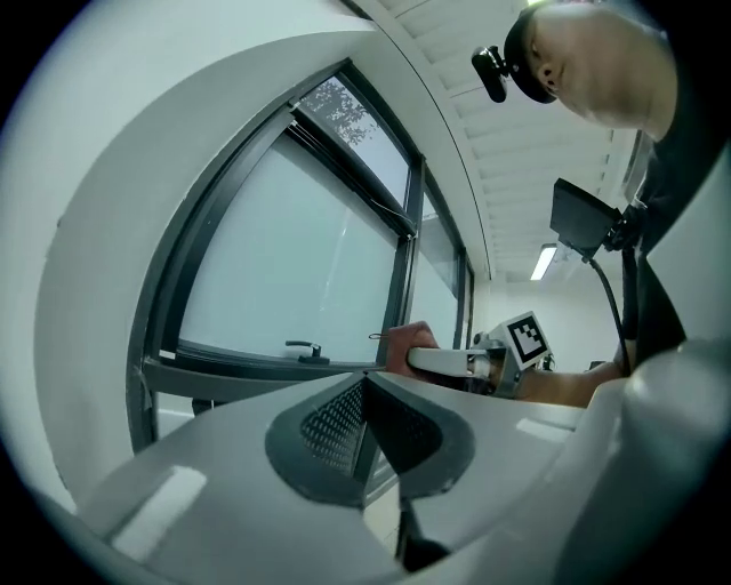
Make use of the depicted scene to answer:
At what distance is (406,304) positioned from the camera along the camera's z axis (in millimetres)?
903

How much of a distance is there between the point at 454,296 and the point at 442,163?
4.995 feet

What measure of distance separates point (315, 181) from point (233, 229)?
0.37 meters

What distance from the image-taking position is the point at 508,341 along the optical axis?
6.66 inches

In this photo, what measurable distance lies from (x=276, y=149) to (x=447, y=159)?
1500 mm

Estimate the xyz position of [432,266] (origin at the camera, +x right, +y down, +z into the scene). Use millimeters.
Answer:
(595, -210, 1484)

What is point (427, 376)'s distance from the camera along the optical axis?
20.3cm

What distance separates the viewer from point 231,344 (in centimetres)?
38.6

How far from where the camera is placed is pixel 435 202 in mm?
1686

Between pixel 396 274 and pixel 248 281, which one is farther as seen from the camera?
pixel 396 274

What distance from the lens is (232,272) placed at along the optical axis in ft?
1.30

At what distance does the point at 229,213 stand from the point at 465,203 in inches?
85.53

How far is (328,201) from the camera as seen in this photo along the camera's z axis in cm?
64.1

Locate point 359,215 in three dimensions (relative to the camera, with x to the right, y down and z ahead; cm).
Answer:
(-3.2, -35.4, 77.6)

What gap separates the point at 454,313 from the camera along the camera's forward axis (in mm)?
2072

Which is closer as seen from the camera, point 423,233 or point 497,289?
point 423,233

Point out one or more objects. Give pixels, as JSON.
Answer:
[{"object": "strip ceiling light", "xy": [545, 262]}]

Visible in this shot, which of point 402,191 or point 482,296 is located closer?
point 402,191
